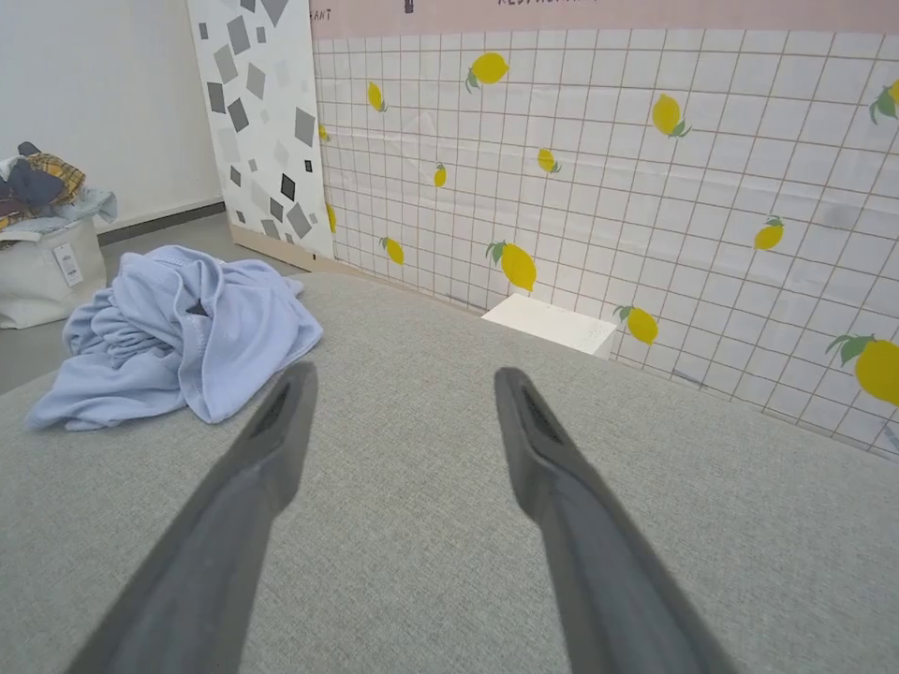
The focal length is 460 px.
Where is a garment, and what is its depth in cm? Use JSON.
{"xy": [182, 333], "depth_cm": 31.6}
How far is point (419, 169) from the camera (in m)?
1.032
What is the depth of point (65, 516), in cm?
27.0
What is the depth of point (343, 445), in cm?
30.3
